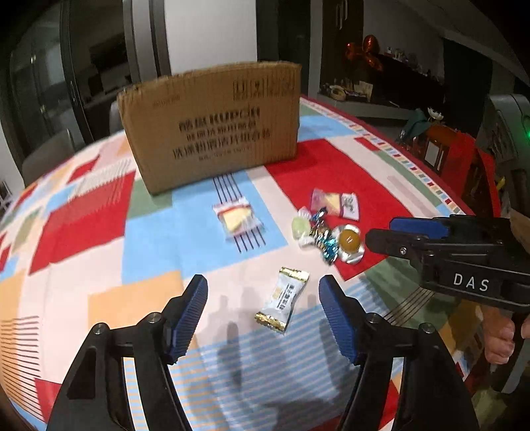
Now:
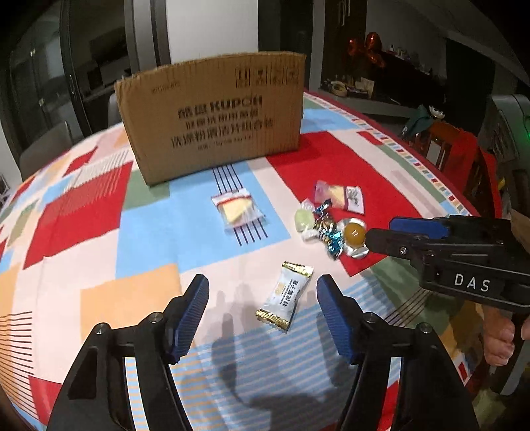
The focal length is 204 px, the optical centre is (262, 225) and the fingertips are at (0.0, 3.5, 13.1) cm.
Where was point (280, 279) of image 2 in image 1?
[278, 284]
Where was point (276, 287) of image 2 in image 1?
[273, 292]
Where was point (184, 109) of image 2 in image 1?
[185, 121]
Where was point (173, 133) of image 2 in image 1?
[175, 145]
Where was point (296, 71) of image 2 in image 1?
[292, 82]
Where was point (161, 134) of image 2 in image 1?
[163, 146]
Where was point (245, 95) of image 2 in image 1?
[243, 107]
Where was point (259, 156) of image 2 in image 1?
[258, 165]
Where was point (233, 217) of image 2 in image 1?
[233, 226]
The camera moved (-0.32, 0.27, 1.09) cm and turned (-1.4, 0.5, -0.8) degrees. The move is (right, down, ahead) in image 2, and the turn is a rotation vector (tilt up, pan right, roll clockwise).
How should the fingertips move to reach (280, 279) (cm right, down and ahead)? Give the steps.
Match in image 1: (278, 284)
Lens distortion: small
With the camera's turn undone = (278, 284) rotated by (1.4, -0.5, 0.8) degrees = (275, 279)
Disparity in x = 275 - 280 = -5 px, too small to triangulate
Depth ≈ 16.1 cm
Right of the camera ≈ 1.5 cm
Down from the camera ≈ 4.4 cm
Offset = (right, down, depth) - fingertips = (1.5, 4.4, 16.1) - (0.0, 3.5, 13.1) = (1.5, 0.9, 3.0) cm
Would closing now pinch that exact spot? no
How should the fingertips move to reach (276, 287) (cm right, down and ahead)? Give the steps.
Match in image 1: (273, 292)
Lens distortion: small
With the camera's turn undone = (273, 292) rotated by (1.4, -0.5, 0.8) degrees = (270, 287)
Disparity in x = 270 - 276 = -6 px, too small to triangulate
Depth ≈ 15.5 cm
Right of the camera ≈ 1.1 cm
Down from the camera ≈ 4.9 cm
Offset = (right, down, depth) - fingertips = (1.1, 4.9, 15.5) - (0.0, 3.5, 13.1) = (1.1, 1.4, 2.4) cm
Would closing now pinch that exact spot? no
